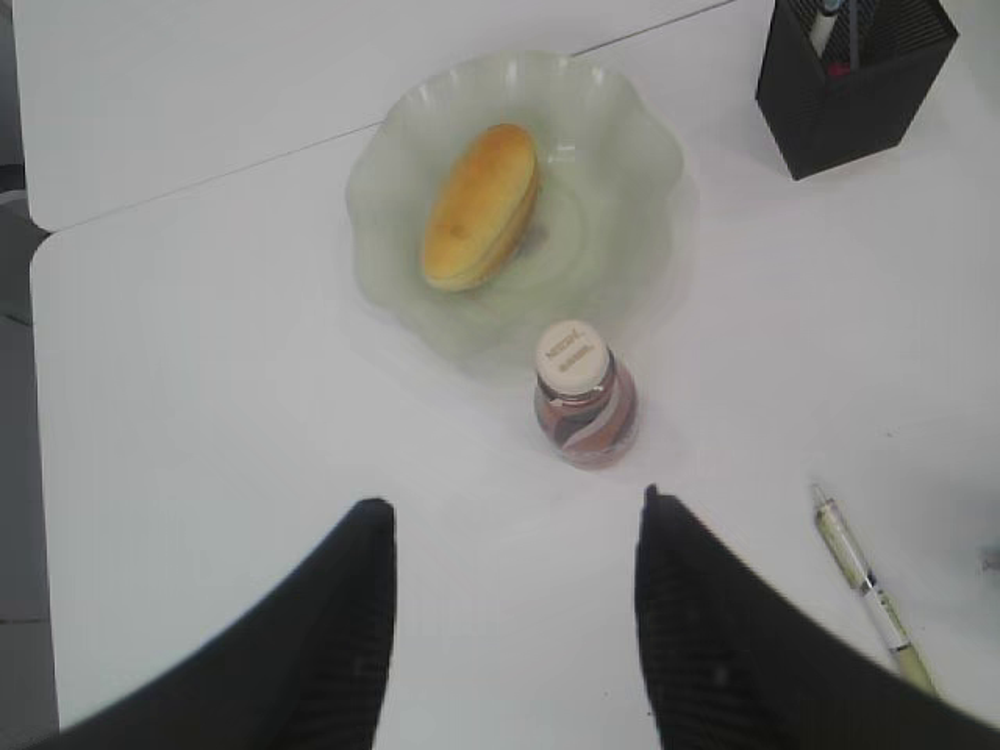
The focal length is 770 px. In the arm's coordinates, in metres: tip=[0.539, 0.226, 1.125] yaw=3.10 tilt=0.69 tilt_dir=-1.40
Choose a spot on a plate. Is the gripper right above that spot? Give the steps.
Plate: pixel (627, 266)
Spot straight below the gripper: (607, 585)
Offset right in the image ≈ 0.021 m
Offset up in the image ≈ 0.195 m
Image right, in the arm's axes = (cos(yaw), sin(yaw)) = (cos(3.10), sin(3.10)) = (-0.999, 0.042)
Image up, in the arm's axes = (-sin(yaw), cos(yaw)) = (-0.042, -0.999)
Move = offset right × image right + offset up × image up = 0.021 × (-0.999, 0.042) + 0.195 × (-0.042, -0.999) = (-0.029, -0.194) m
Target = tip + move = (0.539, 0.226) + (-0.029, -0.194) = (0.510, 0.032) m
Distance to move = √((-0.029)² + (-0.194)²) = 0.196 m
Lined up (within 0.02 m)? 0.196 ≥ 0.02, so no
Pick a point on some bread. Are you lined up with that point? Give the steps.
Bread: pixel (478, 205)
Spot straight below the gripper: (607, 585)
Offset right in the image ≈ -0.069 m
Offset up in the image ≈ 0.225 m
Image right, in the arm's axes = (cos(yaw), sin(yaw)) = (cos(3.10), sin(3.10)) = (-0.999, 0.042)
Image up, in the arm's axes = (-sin(yaw), cos(yaw)) = (-0.042, -0.999)
Move = offset right × image right + offset up × image up = -0.069 × (-0.999, 0.042) + 0.225 × (-0.042, -0.999) = (0.059, -0.228) m
Target = tip + move = (0.539, 0.226) + (0.059, -0.228) = (0.598, -0.002) m
Distance to move = √(0.059² + (-0.228)²) = 0.236 m
Lined up (within 0.02 m)? 0.236 ≥ 0.02, so no
